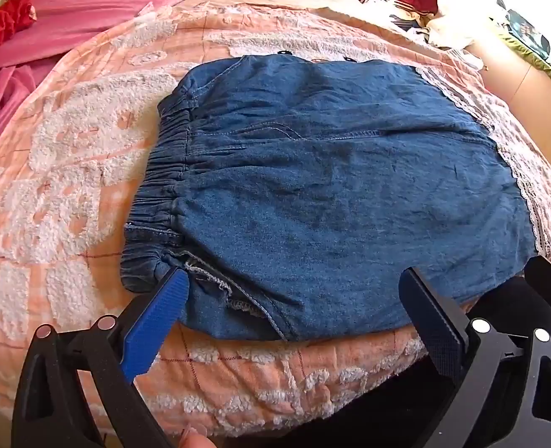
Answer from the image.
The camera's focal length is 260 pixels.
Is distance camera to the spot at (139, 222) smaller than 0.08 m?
Nope.

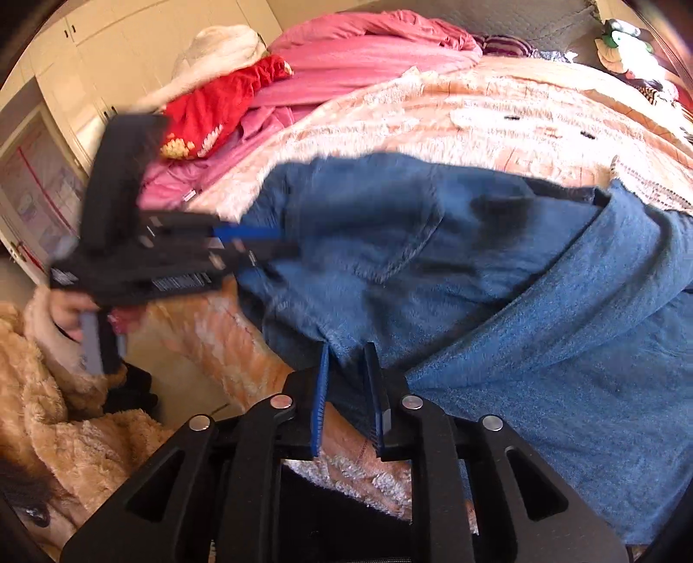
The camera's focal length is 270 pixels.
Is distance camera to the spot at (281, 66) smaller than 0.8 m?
Yep.

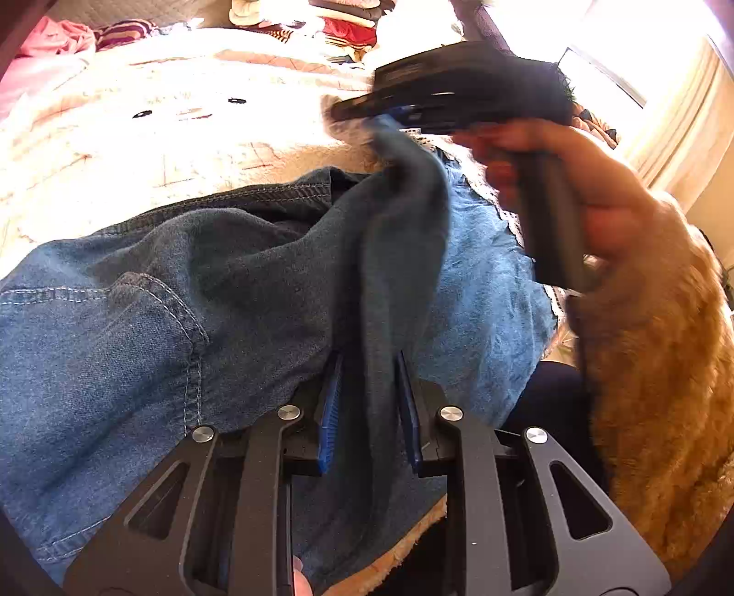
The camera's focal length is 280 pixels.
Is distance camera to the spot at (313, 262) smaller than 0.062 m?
Nope.

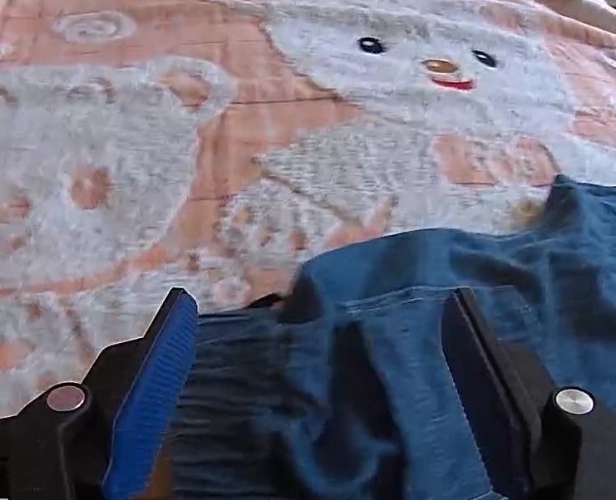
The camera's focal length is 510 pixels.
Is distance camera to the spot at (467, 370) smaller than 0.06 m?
Nope.

